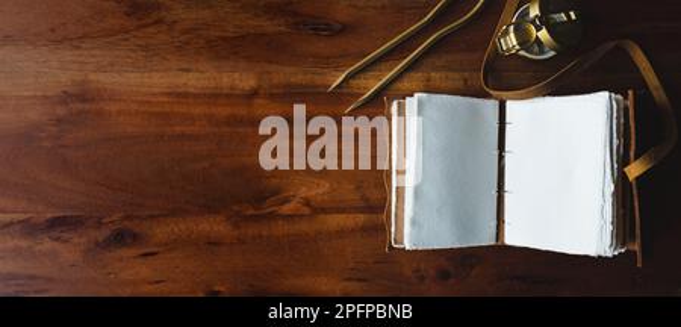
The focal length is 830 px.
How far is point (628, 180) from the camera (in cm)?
82.0
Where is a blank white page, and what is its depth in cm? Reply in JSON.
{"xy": [562, 174], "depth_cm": 83.1}
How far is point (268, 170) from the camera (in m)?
0.883
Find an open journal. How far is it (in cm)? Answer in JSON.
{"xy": [507, 174], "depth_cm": 85.4}
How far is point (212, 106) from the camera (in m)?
0.881
